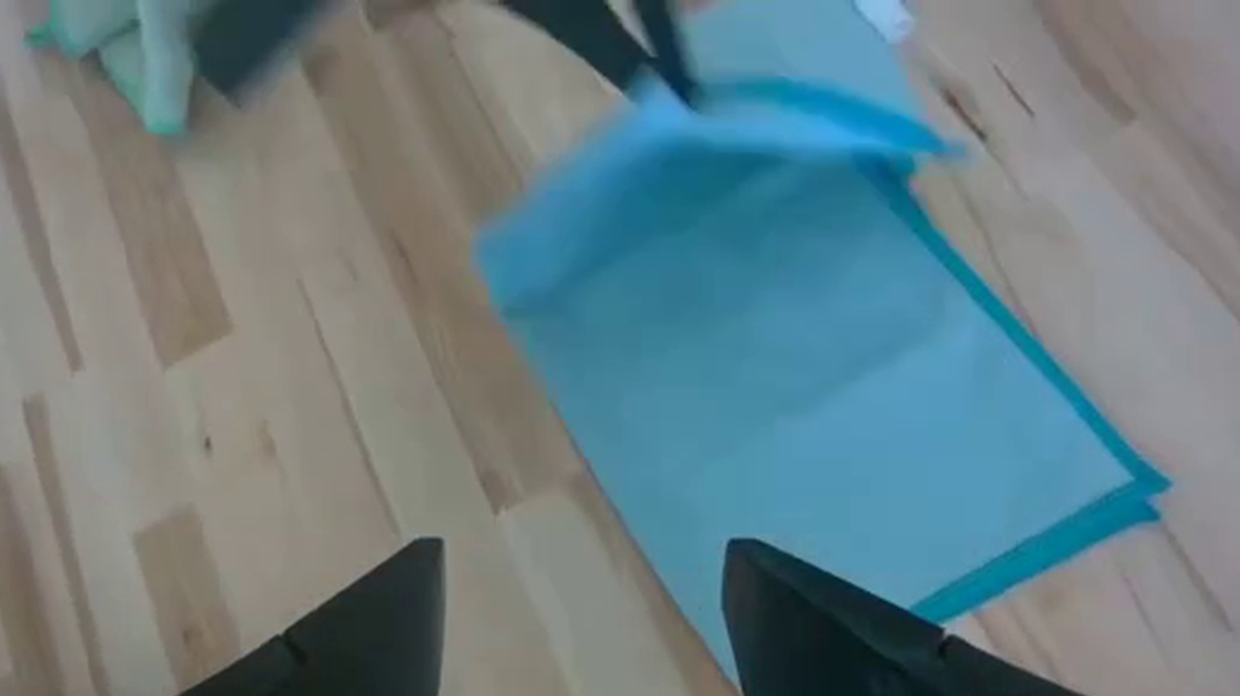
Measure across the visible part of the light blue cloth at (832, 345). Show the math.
Actual size ≈ 17.2 cm
Opposite edges: (607, 493), (960, 262)
Size in pixels = sqrt((960 - 607)^2 + (493 - 262)^2) = 422 px
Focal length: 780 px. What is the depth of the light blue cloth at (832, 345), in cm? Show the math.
Distance = focal length * actual size / size in pixels = 780 * 17.2 / 422 = 31.8 cm
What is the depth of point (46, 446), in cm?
41.4
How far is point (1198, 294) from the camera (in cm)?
29.0
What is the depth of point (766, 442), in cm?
32.1
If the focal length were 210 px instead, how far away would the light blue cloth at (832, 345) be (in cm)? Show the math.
Distance = focal length * actual size / size in pixels = 210 * 17.2 / 422 = 8.6 cm
